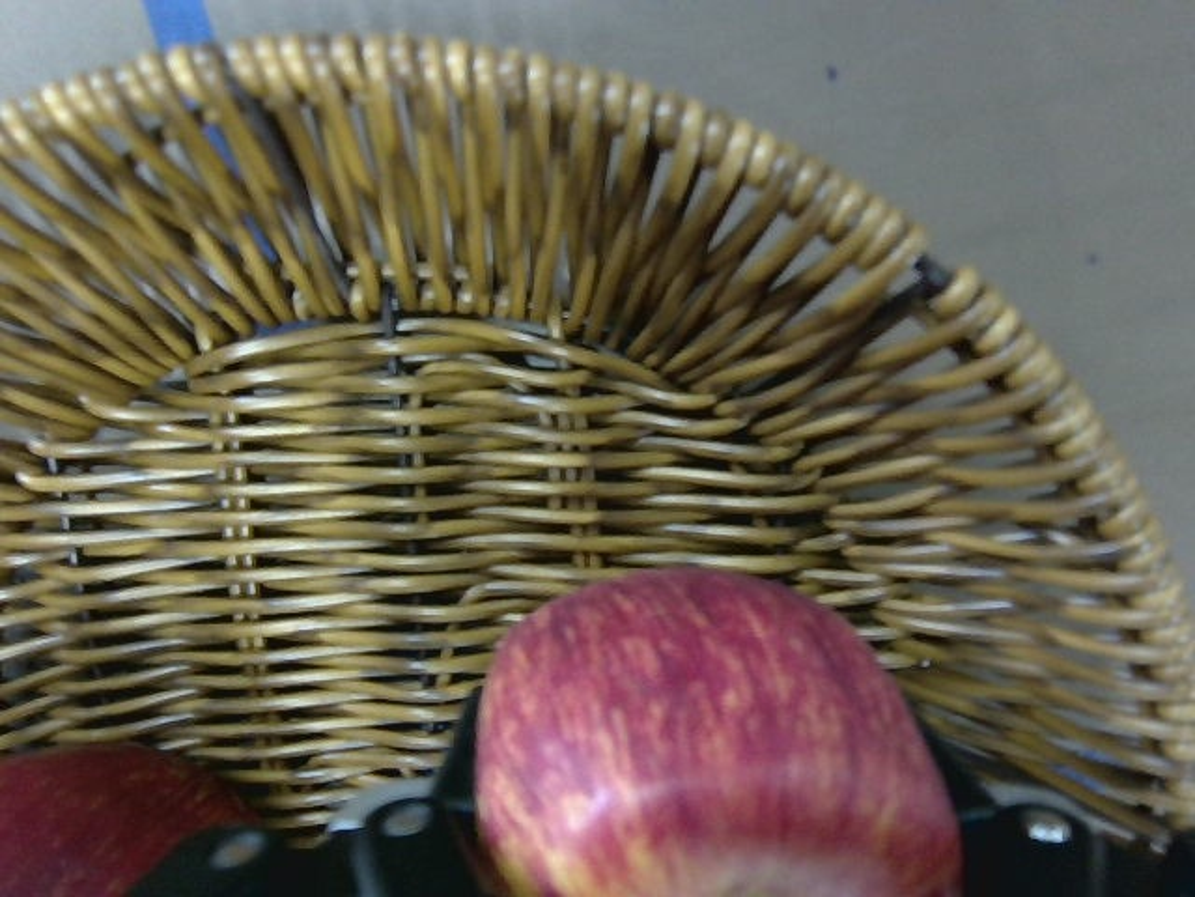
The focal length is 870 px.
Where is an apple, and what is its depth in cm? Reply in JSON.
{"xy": [695, 733], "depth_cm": 9.9}
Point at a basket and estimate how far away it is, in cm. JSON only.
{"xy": [404, 337], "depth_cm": 14.8}
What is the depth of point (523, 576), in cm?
15.6
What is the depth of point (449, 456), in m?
0.152
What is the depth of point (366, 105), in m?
0.108
